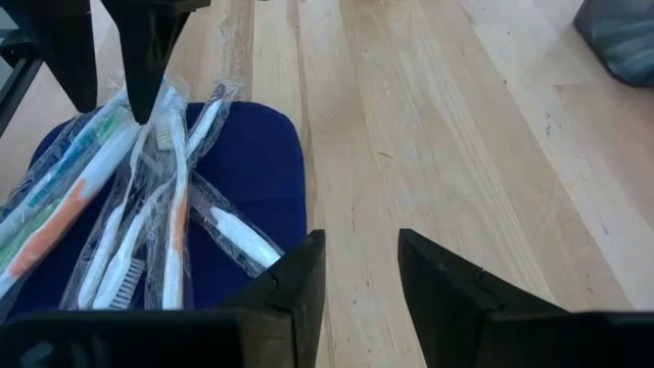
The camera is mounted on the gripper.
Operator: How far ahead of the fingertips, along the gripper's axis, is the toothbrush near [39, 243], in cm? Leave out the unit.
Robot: 6.4
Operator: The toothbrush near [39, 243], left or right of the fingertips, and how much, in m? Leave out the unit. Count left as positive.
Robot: +0.173
